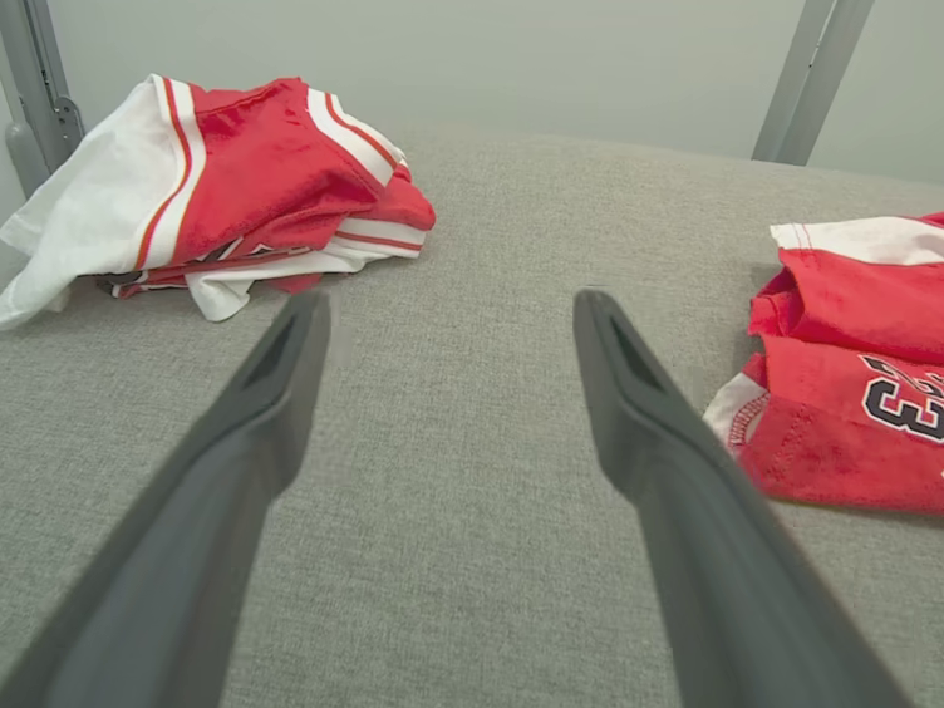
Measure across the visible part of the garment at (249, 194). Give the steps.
Actual size: about 19.8 cm
Edge pixels: (27, 204), (416, 188)
Apparent size = sqrt((416 - 27)^2 + (204 - 188)^2) = 389 px
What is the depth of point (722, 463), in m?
0.071
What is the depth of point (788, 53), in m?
0.726
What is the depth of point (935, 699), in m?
0.176
